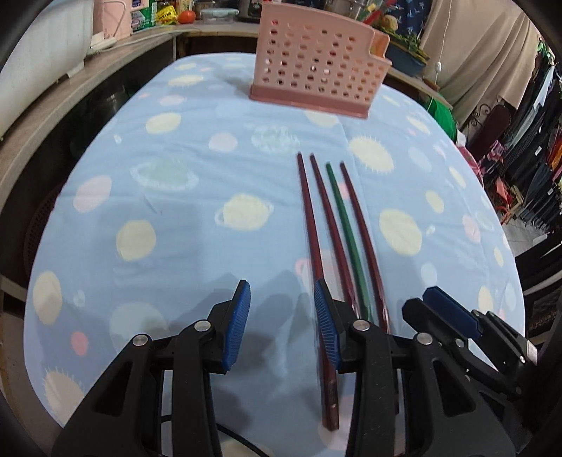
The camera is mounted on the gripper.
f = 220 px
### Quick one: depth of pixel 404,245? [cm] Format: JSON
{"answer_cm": 17.9}

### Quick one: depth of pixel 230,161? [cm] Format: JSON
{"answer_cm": 19.0}

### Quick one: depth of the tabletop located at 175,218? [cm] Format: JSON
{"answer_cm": 15.2}

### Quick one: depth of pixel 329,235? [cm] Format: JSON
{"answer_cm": 16.9}

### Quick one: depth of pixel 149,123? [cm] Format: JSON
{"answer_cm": 20.4}

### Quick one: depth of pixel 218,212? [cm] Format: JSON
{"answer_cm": 16.1}

